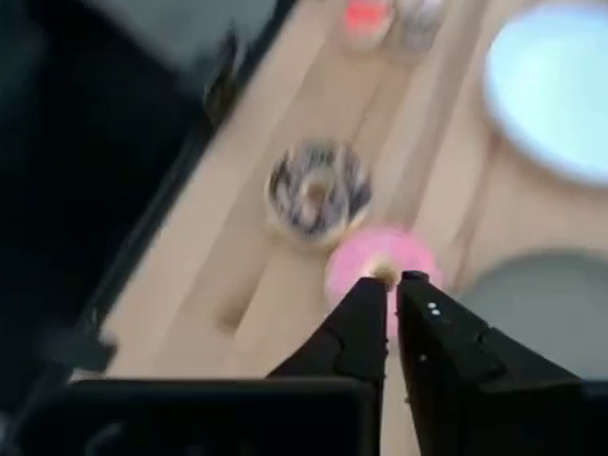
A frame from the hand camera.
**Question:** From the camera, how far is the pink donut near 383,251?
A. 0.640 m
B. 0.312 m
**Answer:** B. 0.312 m

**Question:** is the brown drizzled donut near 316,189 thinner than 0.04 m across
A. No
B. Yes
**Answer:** A. No

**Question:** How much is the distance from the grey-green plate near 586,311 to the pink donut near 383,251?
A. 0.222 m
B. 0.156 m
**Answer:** B. 0.156 m

